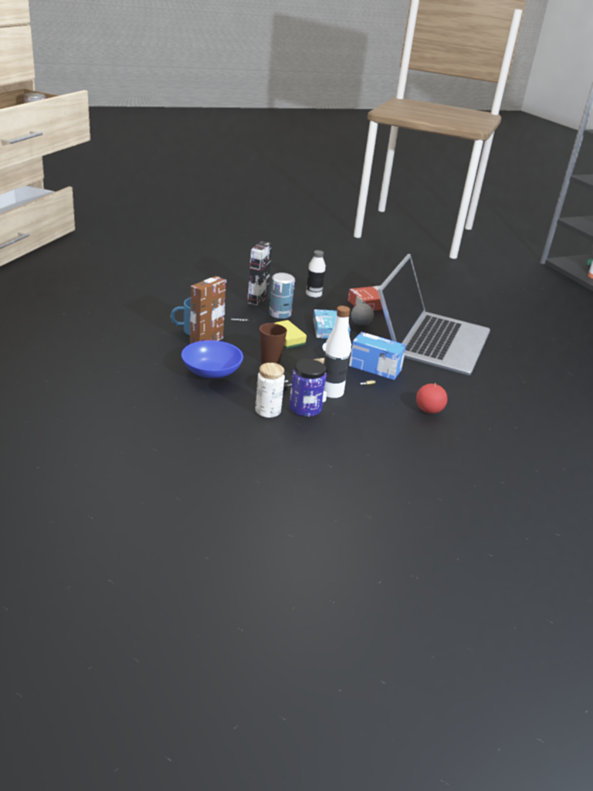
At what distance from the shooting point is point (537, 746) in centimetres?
106.1

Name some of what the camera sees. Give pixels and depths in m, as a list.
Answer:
- bowl (211, 358): 1.907 m
- cup (272, 342): 1.877 m

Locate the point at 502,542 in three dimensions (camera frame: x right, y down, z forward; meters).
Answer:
(0.404, 0.289, 1.426)

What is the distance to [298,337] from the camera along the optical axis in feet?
6.610

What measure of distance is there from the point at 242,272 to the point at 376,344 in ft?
2.308

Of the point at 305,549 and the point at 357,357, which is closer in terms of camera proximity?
the point at 305,549

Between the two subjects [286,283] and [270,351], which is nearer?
[270,351]

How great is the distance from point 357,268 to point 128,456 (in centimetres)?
130.5

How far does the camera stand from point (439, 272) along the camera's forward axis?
8.549 feet

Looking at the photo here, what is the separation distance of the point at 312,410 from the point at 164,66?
344.3 centimetres

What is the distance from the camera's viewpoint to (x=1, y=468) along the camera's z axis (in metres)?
1.468

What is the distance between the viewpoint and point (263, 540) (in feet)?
4.484

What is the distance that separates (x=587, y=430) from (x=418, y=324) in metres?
0.607

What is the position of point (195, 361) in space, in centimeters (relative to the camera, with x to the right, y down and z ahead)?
(-26.1, -8.7, 188.3)

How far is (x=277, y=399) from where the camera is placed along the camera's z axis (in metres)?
1.690

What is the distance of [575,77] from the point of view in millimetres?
5130

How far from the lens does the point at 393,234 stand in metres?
2.903

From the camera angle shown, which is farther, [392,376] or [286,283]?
[286,283]
